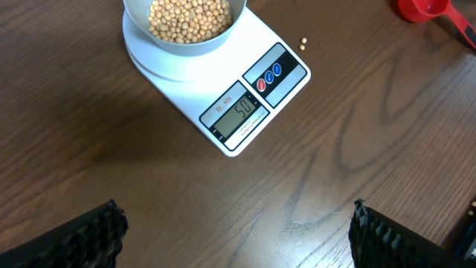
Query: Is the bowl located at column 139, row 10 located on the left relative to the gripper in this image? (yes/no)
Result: yes
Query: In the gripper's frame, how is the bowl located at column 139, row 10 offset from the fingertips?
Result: 10.1 cm left; 7.8 cm up; 20.2 cm forward
